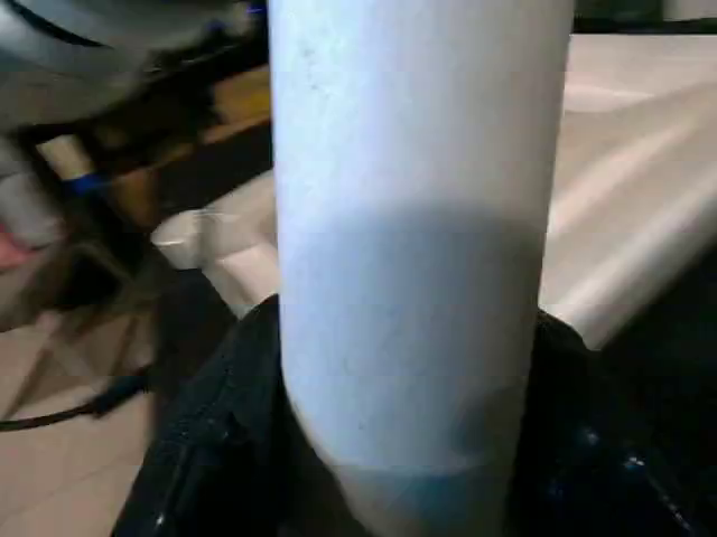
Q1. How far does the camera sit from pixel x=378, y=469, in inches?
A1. The camera is 2.7 in from pixel x=378, y=469.

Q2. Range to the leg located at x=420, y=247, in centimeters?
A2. The camera is 5.7 cm from the leg located at x=420, y=247.

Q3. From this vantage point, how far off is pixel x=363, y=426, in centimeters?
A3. Depth: 6.7 cm.

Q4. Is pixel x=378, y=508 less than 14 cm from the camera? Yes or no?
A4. yes

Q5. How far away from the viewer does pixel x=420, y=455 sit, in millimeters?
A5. The camera is 67 mm from pixel x=420, y=455.

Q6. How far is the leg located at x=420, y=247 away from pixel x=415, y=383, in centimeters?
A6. approx 2.0 cm

